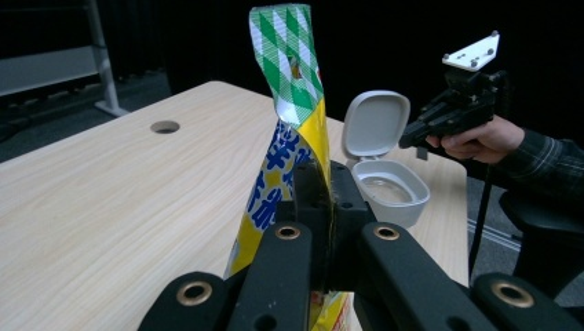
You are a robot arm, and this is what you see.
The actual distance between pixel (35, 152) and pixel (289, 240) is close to 52.2cm.
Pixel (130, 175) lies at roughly 42.0cm from the camera.
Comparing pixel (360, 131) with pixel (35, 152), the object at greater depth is pixel (35, 152).
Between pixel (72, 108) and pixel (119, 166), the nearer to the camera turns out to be pixel (119, 166).
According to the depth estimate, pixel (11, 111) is 173.4cm from the camera.
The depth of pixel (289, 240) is 6.9cm.
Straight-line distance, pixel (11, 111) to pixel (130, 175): 195.4cm.
